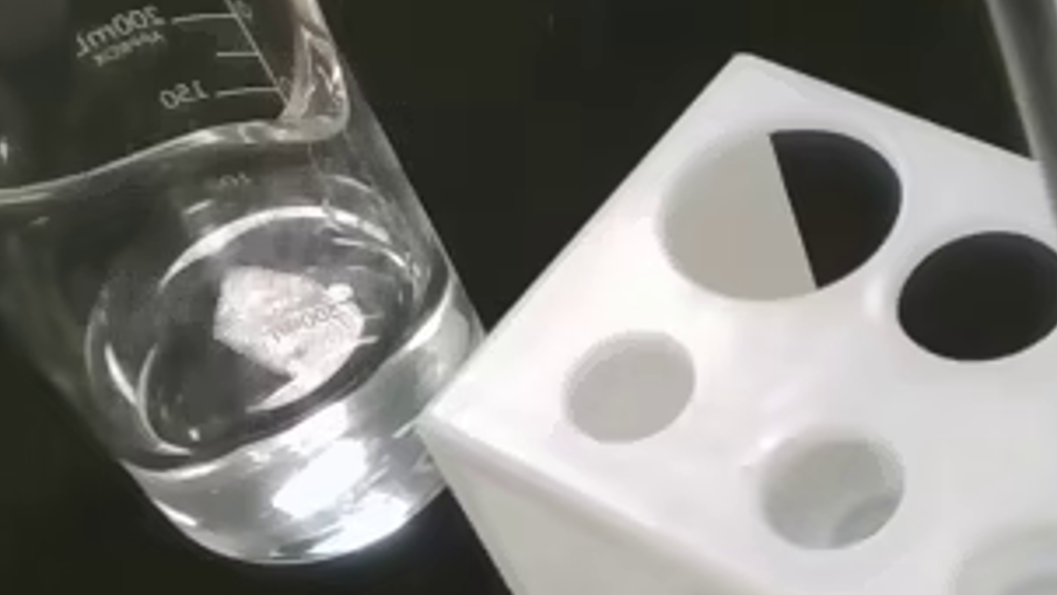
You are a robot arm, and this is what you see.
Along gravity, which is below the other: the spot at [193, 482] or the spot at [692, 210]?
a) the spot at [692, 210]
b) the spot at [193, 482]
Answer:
b
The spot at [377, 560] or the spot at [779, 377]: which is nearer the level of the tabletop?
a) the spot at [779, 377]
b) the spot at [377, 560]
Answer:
b
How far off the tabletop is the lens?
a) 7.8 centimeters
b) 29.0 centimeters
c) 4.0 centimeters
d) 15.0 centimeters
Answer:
b
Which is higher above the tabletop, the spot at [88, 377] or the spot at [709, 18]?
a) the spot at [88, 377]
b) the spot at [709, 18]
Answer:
a
